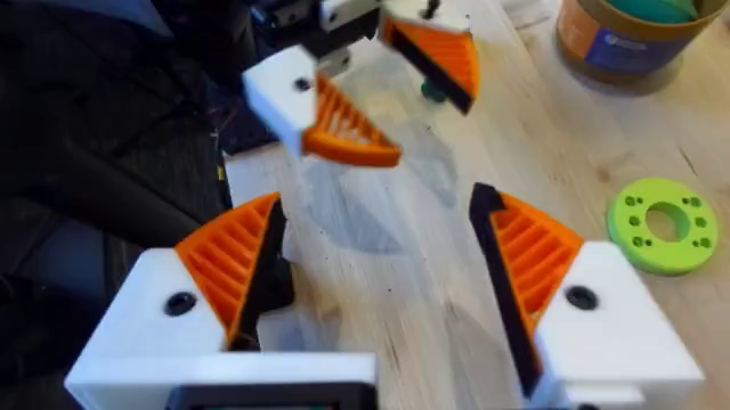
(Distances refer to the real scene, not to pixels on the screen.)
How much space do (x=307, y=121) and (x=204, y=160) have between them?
4.390 feet

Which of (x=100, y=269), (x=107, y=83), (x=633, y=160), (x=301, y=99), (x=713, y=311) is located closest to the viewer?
(x=301, y=99)

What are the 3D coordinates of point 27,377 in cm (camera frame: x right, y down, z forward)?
(-100.6, 52.6, 122.9)

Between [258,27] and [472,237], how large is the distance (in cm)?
26.7

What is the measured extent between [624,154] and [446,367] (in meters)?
0.29

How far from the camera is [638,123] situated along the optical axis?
17.65 inches

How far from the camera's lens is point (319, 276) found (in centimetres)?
40.2

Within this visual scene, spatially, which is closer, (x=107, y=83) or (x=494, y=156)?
(x=494, y=156)

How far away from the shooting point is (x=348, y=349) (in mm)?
375

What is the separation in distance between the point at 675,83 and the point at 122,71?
1.77 m

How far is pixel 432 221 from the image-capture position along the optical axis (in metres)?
0.42

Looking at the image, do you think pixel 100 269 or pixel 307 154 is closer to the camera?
pixel 307 154

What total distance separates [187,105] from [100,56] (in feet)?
1.56

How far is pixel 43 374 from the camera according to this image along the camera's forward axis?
123.4cm

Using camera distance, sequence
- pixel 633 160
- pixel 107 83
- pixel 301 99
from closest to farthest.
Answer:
pixel 301 99 < pixel 633 160 < pixel 107 83

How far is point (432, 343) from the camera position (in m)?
0.37

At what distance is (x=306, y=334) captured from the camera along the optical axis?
1.252 feet

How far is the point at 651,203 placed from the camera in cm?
39.1

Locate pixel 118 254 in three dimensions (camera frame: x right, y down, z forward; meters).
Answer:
(-0.826, 0.182, 1.369)

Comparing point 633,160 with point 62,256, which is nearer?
point 633,160

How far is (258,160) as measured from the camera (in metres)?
0.46

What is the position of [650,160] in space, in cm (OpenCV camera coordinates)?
(29.0, -4.1, 43.0)

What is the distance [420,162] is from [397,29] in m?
0.17
